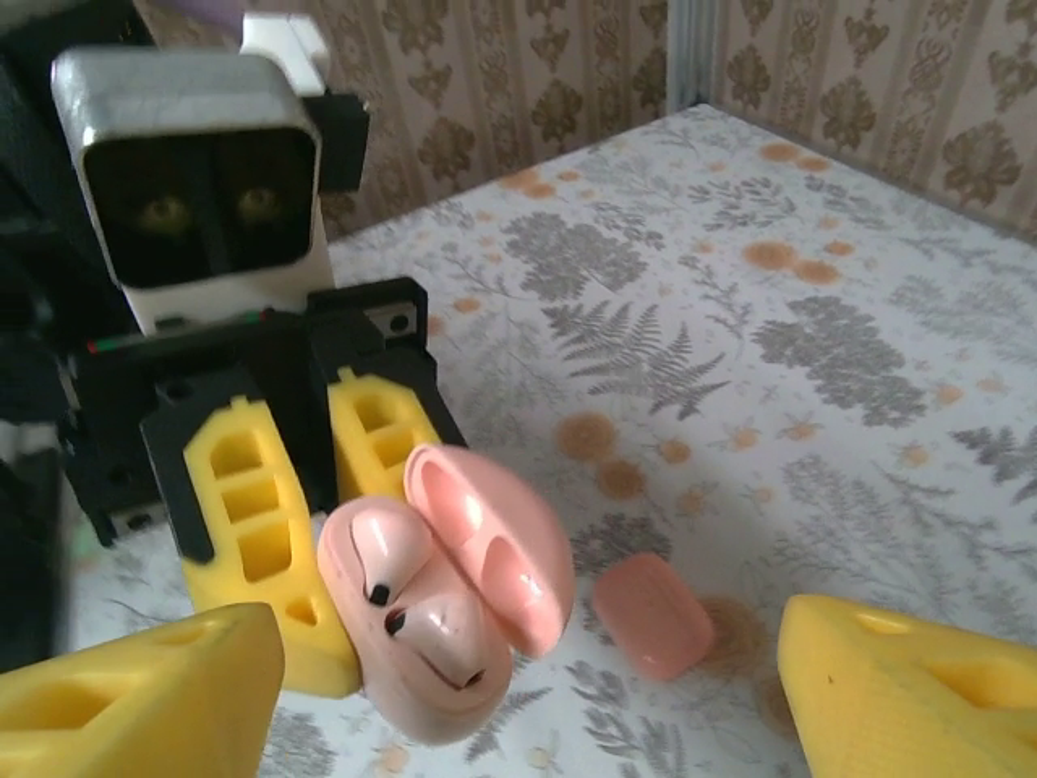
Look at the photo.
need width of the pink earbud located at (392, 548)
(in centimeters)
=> 1.3 centimetres
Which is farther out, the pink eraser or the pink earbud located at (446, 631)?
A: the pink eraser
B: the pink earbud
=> A
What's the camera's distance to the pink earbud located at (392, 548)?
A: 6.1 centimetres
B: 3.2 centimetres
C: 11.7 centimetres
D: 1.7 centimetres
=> C
